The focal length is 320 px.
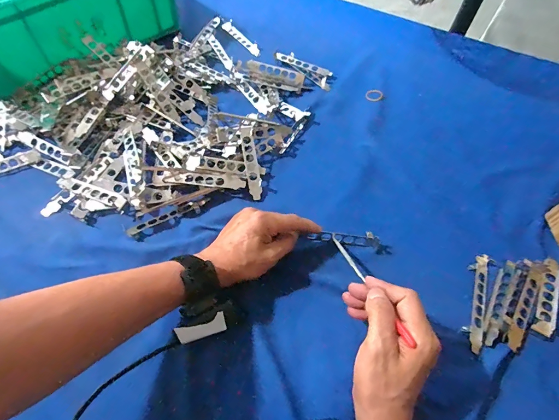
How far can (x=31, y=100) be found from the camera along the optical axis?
53.3 cm

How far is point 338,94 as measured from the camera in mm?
611

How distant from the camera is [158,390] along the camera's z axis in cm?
32.9

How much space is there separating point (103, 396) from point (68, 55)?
58.6 centimetres

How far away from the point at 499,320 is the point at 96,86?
2.224 feet

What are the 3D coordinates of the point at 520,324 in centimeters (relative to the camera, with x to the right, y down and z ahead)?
(27.9, 13.3, 38.1)

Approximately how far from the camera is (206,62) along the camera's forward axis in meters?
0.63

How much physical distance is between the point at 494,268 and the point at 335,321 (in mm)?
222

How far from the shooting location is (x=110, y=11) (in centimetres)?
58.0

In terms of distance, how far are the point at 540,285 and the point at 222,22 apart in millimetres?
753

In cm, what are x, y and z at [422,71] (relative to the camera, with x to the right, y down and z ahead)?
(29.3, -28.4, 67.4)

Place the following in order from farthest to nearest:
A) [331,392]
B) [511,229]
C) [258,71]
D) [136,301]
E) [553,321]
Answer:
[258,71] > [511,229] > [553,321] > [331,392] > [136,301]

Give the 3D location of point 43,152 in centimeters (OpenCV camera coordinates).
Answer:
(-37.3, -9.0, 48.6)

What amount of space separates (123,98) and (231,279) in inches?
15.51

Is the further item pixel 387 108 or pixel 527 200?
pixel 387 108

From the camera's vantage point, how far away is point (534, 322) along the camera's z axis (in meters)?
0.38

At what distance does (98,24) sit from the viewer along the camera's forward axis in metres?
0.58

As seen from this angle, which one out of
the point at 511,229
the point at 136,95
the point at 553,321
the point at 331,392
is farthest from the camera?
the point at 136,95

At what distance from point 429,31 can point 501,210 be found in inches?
18.61

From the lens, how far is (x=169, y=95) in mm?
539

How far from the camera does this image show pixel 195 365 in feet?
1.13

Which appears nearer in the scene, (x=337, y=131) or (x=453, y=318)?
(x=453, y=318)

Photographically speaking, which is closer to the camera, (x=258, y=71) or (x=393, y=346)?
(x=393, y=346)
